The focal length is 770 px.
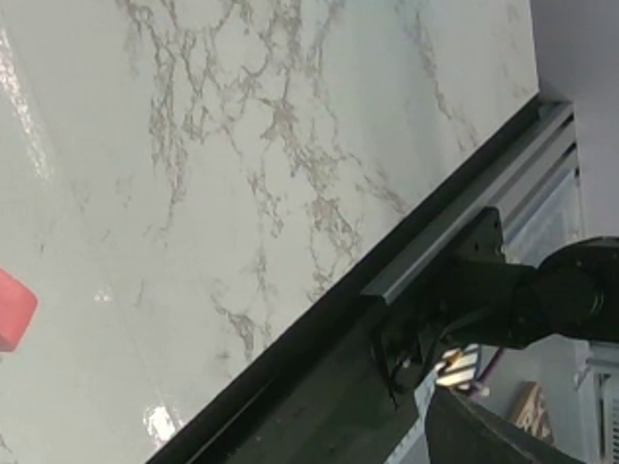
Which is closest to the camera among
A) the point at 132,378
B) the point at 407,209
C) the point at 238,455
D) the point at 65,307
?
the point at 65,307

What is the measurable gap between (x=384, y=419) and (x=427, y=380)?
0.209 feet

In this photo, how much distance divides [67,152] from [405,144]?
0.289m

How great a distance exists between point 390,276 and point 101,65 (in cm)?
29.1

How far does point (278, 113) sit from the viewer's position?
1.461ft

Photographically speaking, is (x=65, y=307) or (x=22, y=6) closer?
(x=22, y=6)

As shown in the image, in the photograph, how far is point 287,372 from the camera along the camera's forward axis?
0.475m

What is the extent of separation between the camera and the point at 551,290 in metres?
0.529

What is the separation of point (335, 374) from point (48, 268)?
23.4cm

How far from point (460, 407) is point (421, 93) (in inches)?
18.25

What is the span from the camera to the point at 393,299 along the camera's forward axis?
55.2 cm

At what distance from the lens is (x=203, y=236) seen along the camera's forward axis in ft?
1.314

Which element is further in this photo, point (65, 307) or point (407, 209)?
point (407, 209)

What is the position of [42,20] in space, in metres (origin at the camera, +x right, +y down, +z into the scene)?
(-0.111, -0.087, 0.317)

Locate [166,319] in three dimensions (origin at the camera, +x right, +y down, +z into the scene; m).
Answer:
(-0.072, 0.044, 0.381)

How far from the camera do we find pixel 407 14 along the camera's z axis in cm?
55.5

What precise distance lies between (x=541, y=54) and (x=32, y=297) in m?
0.698

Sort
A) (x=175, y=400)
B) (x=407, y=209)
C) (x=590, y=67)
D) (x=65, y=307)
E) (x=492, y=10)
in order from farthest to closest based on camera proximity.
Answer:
1. (x=590, y=67)
2. (x=492, y=10)
3. (x=407, y=209)
4. (x=175, y=400)
5. (x=65, y=307)

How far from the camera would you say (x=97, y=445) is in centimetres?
34.7

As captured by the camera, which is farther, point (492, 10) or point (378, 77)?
point (492, 10)

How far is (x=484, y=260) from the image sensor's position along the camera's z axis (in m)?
0.591

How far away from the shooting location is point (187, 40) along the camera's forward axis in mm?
385

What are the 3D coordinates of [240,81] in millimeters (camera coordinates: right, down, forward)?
(-38, -79, 419)
